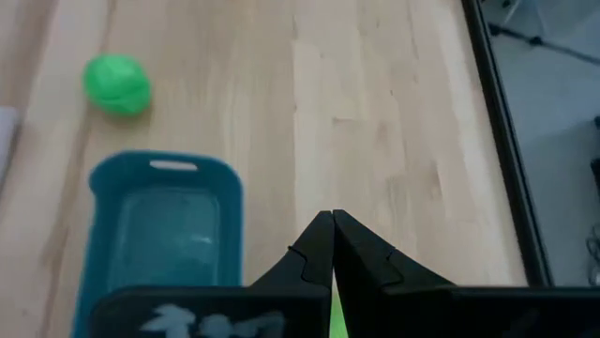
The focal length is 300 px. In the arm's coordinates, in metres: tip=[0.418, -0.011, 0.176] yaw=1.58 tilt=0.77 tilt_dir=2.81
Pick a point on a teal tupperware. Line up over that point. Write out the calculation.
Teal tupperware: at (165, 240)
Spot straight below the gripper: (251, 258)
Gap right in the image: about -0.073 m
Gap up in the image: about 0.012 m
Image right, in the arm's axes = (cos(yaw), sin(yaw)) = (cos(1.58), sin(1.58)) = (-0.009, 1.000)
Image up, in the arm's axes = (-sin(yaw), cos(yaw)) = (-1.000, -0.009)
Move = gap right * image right + gap up * image up = -0.073 * (-0.009, 1.000) + 0.012 * (-1.000, -0.009) = (-0.011, -0.073) m
New position = tip + move = (0.418, -0.011) + (-0.011, -0.073) = (0.407, -0.084) m
Distance to move = sqrt((-0.011)^2 + (-0.073)^2) = 0.074 m
Already lined up (within 0.02 m)? 0.074 >= 0.02, so no
